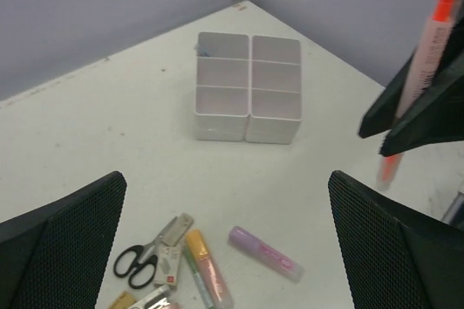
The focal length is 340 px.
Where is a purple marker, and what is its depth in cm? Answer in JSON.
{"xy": [264, 250], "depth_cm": 49.8}
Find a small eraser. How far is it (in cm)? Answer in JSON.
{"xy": [120, 306], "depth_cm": 42.7}
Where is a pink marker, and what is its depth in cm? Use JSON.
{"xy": [208, 268], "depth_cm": 47.3}
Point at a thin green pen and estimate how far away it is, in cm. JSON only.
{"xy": [208, 305], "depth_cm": 45.0}
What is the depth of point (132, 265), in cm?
46.7
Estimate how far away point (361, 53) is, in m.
0.83
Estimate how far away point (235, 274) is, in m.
0.48
